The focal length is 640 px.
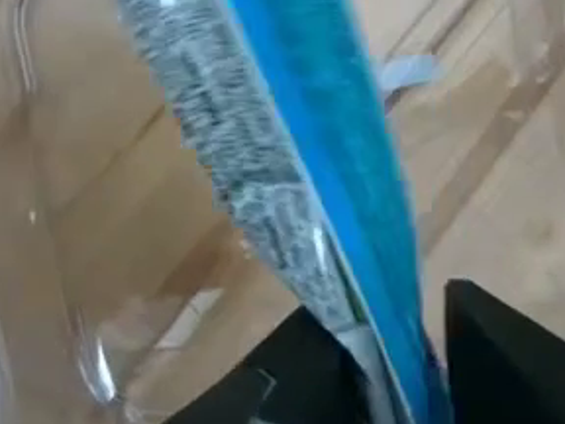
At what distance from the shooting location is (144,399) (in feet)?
0.651

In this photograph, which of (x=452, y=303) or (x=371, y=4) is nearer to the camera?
(x=452, y=303)

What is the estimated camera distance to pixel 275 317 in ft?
0.678

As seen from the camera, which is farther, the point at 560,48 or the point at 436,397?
the point at 560,48

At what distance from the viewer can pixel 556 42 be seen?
226 mm

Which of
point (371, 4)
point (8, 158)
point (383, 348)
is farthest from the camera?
point (371, 4)

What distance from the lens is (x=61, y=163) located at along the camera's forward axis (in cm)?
18.7

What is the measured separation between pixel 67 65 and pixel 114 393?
97 millimetres

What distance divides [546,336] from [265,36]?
0.168 feet

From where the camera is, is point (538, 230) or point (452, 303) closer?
point (452, 303)

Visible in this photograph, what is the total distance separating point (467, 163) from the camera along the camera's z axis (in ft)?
0.724

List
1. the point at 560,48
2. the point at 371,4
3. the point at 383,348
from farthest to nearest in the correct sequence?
the point at 560,48 > the point at 371,4 > the point at 383,348

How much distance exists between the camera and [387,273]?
0.076 metres

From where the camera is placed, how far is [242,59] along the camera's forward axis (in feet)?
0.235

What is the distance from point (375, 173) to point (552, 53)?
183 mm

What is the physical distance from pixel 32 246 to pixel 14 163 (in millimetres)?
24

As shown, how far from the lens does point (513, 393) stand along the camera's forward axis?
6.8 centimetres

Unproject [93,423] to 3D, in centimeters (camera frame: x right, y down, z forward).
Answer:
(-5.5, 6.2, 19.5)

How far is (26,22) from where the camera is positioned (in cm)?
18.1

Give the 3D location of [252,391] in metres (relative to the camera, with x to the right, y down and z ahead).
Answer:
(-0.003, 0.019, 0.068)

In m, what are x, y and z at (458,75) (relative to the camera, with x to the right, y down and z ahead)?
(0.062, -0.048, 0.217)
